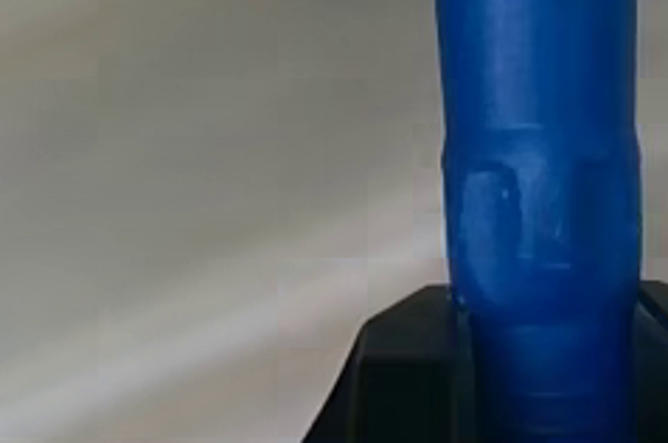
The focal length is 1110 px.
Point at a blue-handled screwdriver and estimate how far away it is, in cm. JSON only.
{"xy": [531, 74], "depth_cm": 9.2}
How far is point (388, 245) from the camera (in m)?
0.19
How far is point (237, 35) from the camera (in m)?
0.21
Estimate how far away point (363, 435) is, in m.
0.07
